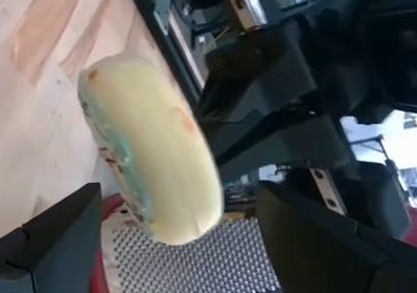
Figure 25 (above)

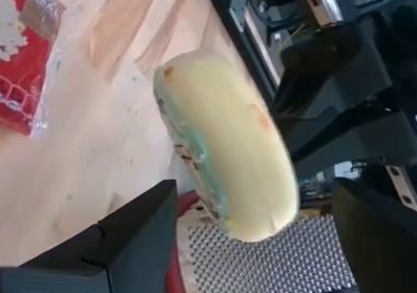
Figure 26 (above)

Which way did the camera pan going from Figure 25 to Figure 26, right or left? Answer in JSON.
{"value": "left"}
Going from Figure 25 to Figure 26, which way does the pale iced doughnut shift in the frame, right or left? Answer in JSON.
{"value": "right"}
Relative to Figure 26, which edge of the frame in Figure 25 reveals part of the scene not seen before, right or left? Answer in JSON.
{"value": "right"}
